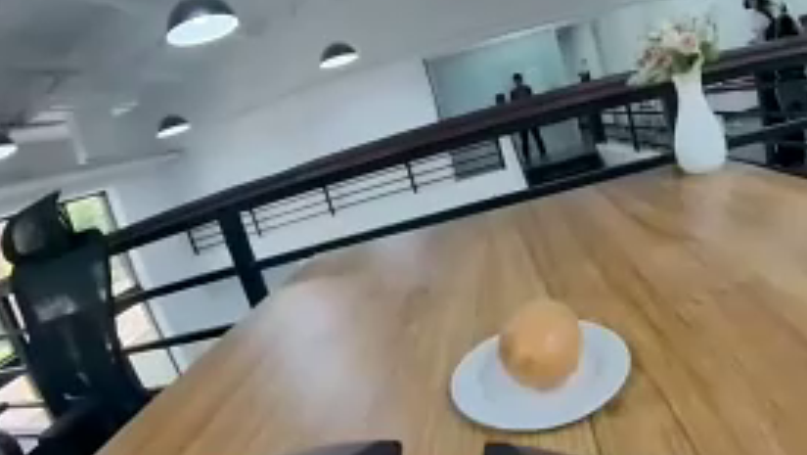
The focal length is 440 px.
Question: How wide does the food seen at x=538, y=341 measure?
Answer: 6.9cm

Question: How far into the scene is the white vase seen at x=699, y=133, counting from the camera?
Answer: 78.9cm

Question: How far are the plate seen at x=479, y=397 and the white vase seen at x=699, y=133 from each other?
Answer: 72.3cm

